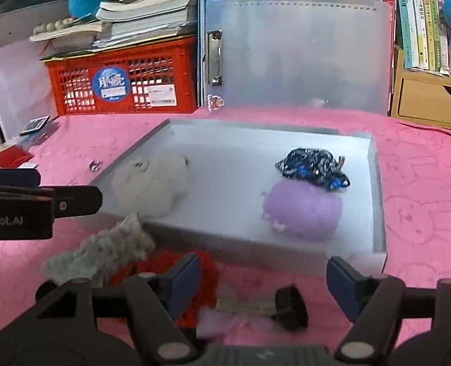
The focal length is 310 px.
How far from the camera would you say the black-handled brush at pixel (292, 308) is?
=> About 18.5 cm
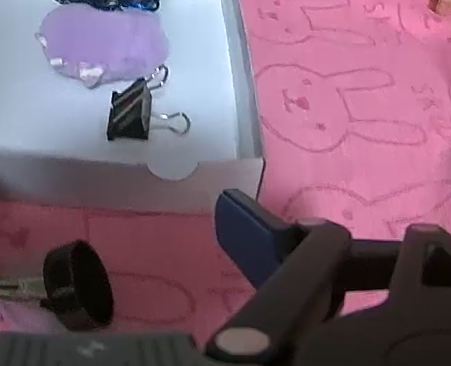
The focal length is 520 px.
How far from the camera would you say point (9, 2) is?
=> About 33.6 cm
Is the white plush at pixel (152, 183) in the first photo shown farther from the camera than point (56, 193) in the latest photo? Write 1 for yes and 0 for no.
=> 1
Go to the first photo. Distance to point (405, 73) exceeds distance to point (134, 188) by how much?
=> About 14.9 cm
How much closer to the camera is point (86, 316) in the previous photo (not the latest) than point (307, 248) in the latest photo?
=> 2.3 cm
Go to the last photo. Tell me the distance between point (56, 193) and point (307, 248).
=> About 15.0 cm
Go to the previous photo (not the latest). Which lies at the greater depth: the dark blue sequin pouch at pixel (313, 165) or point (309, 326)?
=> The dark blue sequin pouch at pixel (313, 165)
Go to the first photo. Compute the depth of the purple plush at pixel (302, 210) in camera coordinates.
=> About 26.3 cm
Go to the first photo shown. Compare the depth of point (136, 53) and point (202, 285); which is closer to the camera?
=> Point (202, 285)
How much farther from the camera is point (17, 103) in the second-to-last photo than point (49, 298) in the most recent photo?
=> 40.1 cm
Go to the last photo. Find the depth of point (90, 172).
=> About 20.4 cm
